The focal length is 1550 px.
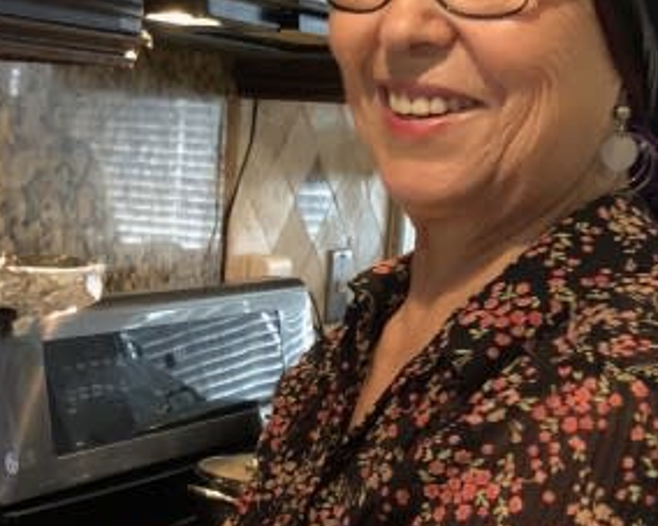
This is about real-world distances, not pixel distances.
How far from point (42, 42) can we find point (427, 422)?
0.78m

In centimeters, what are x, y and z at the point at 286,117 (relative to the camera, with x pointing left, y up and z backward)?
(7, 25, -269)

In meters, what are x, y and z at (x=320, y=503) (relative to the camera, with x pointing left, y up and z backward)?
(0.00, -0.13, -0.86)

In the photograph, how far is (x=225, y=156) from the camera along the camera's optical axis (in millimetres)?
2534

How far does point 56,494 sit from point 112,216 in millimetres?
525

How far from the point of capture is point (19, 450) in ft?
5.77

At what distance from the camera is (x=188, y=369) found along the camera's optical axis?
7.00 ft

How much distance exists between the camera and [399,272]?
1.02 meters

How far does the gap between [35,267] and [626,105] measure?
1.10 m

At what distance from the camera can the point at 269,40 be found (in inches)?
87.2

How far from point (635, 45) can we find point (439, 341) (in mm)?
196

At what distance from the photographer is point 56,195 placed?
210 centimetres

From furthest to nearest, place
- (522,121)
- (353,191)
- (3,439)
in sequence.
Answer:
(353,191) > (3,439) > (522,121)

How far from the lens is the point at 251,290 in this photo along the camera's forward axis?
2.35 metres

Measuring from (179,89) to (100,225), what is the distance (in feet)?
0.94

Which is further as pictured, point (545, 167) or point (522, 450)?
point (545, 167)

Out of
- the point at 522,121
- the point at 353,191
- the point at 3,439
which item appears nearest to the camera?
the point at 522,121

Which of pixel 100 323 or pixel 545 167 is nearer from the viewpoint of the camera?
pixel 545 167

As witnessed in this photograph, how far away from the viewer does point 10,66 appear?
6.56ft

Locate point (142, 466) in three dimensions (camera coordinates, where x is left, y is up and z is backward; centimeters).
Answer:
(24, -26, -199)

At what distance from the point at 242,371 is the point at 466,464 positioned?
5.02 ft

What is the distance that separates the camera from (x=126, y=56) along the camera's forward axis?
160 centimetres
